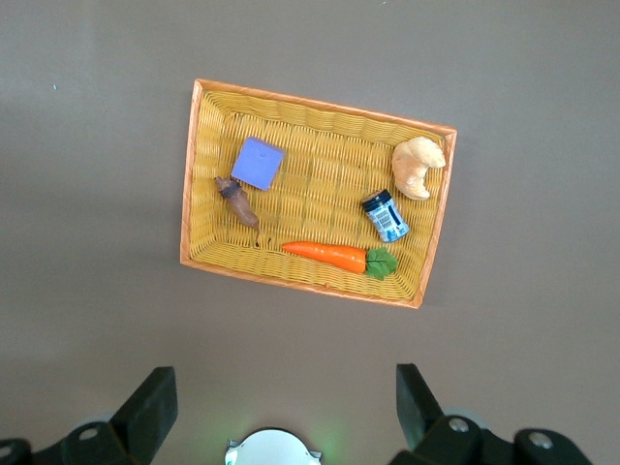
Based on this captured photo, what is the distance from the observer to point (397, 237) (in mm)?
591

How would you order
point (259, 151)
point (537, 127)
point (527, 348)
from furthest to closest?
point (527, 348)
point (537, 127)
point (259, 151)

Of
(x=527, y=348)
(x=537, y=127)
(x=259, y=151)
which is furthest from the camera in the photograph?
(x=527, y=348)

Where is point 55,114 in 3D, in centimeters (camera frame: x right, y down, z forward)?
(-42.3, -19.7, 61.2)

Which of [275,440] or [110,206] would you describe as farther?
[275,440]

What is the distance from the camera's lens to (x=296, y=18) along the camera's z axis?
0.579 meters

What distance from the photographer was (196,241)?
23.50 inches

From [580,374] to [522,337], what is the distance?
0.133m

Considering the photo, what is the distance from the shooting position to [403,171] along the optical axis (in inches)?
22.43

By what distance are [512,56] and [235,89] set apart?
432 mm

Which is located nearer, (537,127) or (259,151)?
(259,151)

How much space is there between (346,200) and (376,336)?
0.251 meters

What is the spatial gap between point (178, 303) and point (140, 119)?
32.0 centimetres

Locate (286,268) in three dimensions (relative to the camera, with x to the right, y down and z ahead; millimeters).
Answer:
(-43, 57, 613)

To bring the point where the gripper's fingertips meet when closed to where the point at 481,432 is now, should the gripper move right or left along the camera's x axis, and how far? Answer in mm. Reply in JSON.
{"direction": "right", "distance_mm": 57}

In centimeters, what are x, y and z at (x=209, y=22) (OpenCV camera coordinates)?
(-16.1, -33.1, 58.2)

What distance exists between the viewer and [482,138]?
60.4 cm

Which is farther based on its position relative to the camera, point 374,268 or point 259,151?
point 374,268

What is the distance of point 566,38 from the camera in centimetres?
57.5

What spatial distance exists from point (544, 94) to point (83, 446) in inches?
27.95

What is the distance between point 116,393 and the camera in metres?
0.701

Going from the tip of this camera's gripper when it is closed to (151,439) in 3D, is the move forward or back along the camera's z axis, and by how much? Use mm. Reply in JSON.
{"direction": "back", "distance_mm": 39}

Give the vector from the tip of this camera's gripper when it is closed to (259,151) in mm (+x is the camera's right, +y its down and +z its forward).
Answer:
(-68, -181, 390)

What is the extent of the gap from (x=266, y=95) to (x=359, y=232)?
0.857 ft

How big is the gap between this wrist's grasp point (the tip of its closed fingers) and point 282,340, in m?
0.528

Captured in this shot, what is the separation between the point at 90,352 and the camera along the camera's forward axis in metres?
0.686

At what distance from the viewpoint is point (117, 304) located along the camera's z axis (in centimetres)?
66.9
